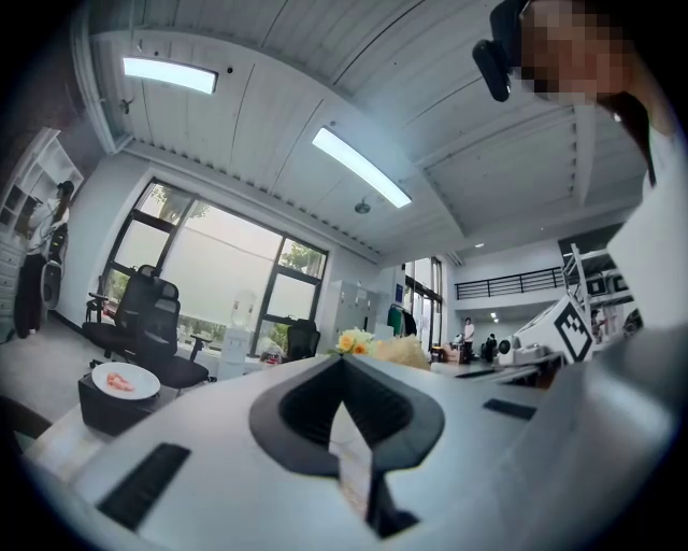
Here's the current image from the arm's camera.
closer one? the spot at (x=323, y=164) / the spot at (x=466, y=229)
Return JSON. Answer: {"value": "spot at (x=323, y=164)"}
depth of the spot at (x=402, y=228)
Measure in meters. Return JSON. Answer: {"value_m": 2.71}
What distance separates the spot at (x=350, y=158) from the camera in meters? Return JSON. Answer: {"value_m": 1.29}
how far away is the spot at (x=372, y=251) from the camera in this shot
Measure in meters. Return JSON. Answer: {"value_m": 3.60}
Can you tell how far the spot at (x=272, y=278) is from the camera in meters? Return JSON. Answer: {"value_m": 2.59}
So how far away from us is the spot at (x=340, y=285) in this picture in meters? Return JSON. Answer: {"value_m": 2.53}
